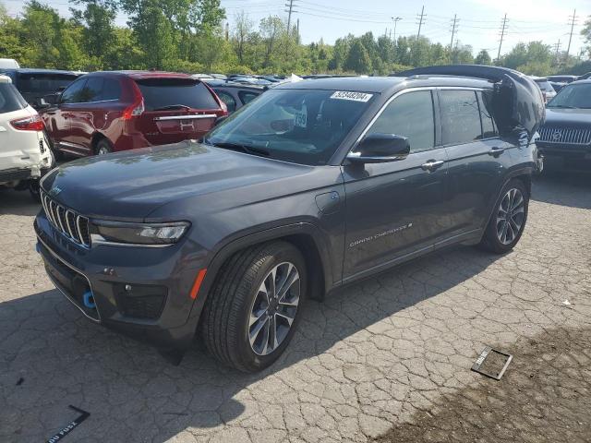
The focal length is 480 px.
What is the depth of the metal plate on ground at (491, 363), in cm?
320.9
